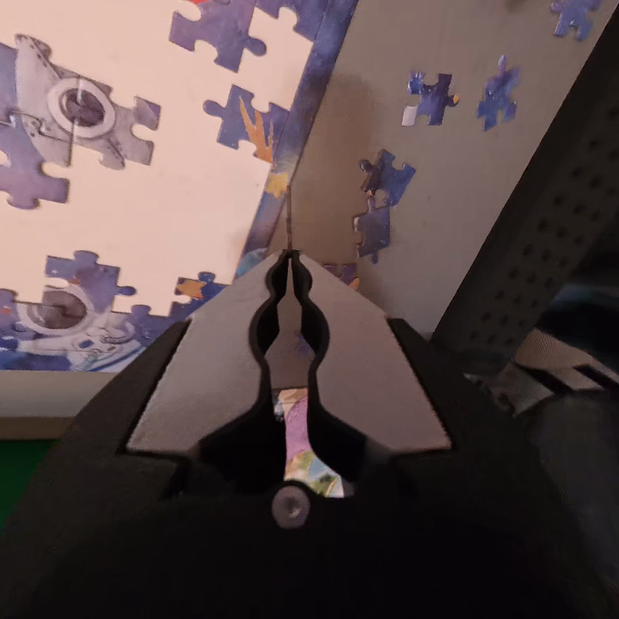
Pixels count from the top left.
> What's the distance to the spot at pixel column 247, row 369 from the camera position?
81mm
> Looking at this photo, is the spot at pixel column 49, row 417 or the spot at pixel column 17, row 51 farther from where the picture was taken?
The spot at pixel column 49, row 417
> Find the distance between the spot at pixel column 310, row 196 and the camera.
199mm
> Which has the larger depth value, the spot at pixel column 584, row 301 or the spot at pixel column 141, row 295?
The spot at pixel column 584, row 301
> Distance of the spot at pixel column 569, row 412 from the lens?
312mm
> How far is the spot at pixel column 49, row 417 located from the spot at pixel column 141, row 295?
97mm
